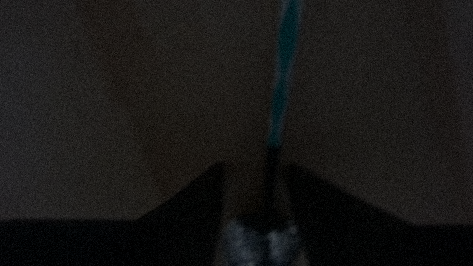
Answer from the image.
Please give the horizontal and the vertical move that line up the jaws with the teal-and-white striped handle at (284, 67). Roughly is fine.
Move 0 inches right and 2 inches up.
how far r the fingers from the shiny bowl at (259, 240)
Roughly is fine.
About 1 inch straight-line.
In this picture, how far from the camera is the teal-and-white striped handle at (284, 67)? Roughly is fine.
Roughly 4 inches.
